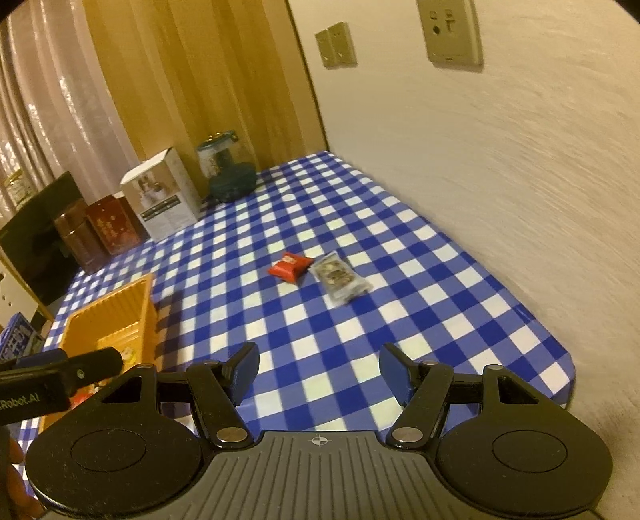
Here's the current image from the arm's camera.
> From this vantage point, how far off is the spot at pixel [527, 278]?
10.8 in
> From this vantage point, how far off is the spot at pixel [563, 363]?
8.7 in
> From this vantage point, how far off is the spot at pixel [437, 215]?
16.8 in
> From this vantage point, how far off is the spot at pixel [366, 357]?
12.1 in
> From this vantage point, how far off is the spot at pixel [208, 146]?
24.1 in
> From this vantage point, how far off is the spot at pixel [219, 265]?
20.2 in
